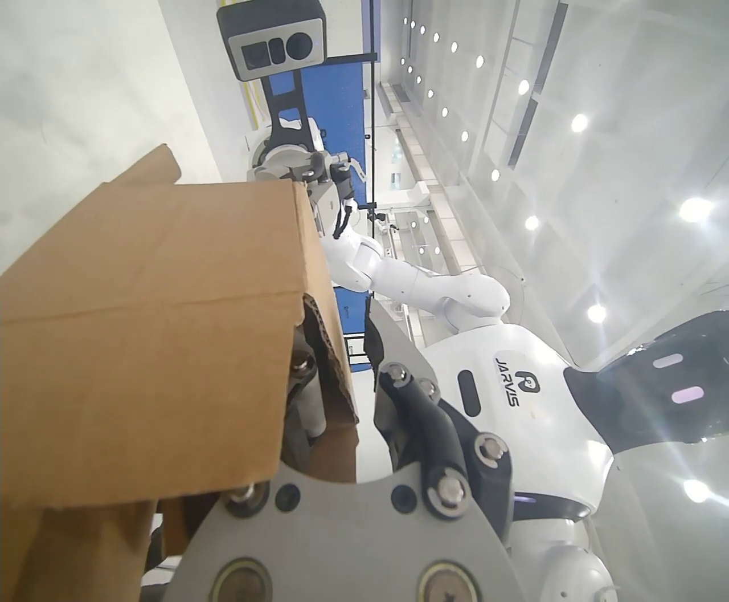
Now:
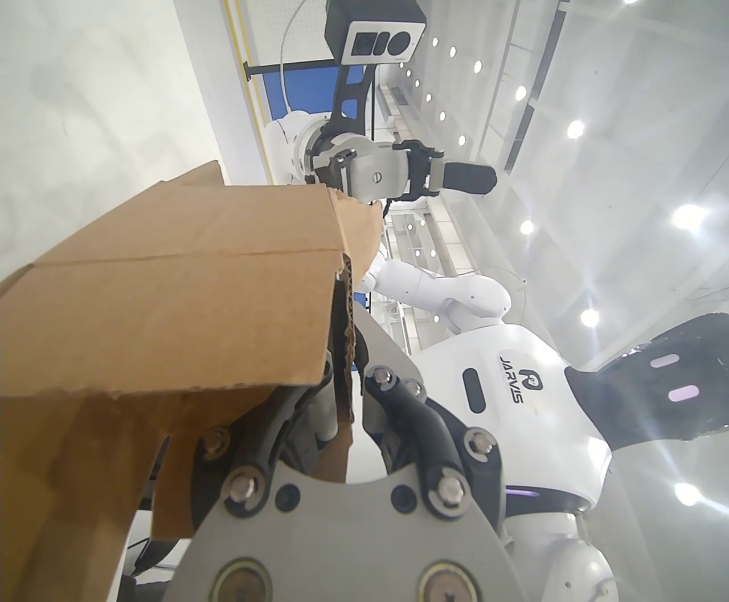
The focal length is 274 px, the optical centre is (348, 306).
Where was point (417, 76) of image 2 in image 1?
[418, 72]
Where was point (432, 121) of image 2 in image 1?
[434, 118]
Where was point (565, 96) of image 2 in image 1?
[568, 89]
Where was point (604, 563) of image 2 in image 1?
[603, 571]
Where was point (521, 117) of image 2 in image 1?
[524, 111]
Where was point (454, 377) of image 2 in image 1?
[450, 379]
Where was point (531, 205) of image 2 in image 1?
[535, 200]
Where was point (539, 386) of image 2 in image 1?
[536, 389]
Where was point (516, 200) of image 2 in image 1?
[521, 196]
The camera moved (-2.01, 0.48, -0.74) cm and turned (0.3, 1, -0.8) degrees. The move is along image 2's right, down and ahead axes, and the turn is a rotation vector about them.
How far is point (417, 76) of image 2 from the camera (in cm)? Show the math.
In image 1: (418, 72)
Lens distortion: too large to triangulate
Depth by eye ≈ 624.5 cm
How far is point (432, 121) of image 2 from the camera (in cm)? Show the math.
In image 1: (434, 118)
Lens distortion: small
Corrected for the turn = (434, 118) rotated by (-0.3, -1, 0.8) degrees = (431, 122)
Shift in x = 431 - 432 = -1 px, too small to triangulate
Depth by eye ≈ 625.3 cm
